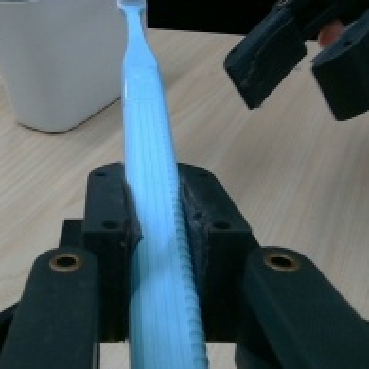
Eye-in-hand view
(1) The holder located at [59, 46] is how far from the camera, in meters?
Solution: 0.292 meters
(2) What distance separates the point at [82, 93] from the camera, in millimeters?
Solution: 330 millimeters
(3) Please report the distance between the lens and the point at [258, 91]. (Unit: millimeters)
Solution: 178 millimeters
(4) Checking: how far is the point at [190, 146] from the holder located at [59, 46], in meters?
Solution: 0.124 meters
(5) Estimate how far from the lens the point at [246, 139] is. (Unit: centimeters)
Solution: 32.6 centimeters
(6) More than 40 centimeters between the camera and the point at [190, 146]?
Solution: No
